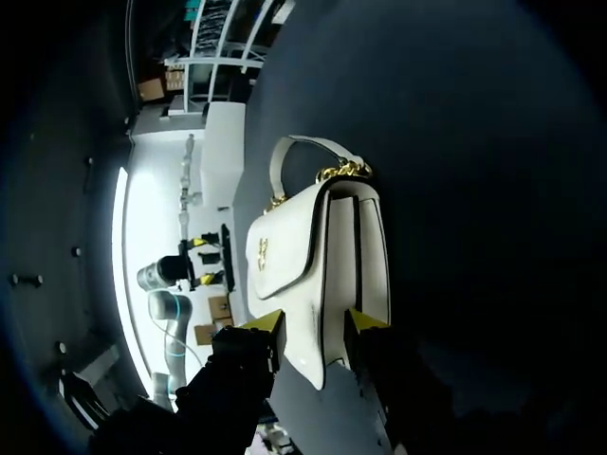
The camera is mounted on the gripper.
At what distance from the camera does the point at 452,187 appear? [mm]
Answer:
Approximately 83 millimetres.
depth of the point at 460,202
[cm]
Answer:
It's about 8.0 centimetres away.
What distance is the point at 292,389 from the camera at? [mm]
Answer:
It's roughly 318 millimetres from the lens.
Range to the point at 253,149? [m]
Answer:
Close to 0.465 metres.
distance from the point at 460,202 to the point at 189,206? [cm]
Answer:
About 328.0 centimetres apart.
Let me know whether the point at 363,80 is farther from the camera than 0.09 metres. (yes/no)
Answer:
yes
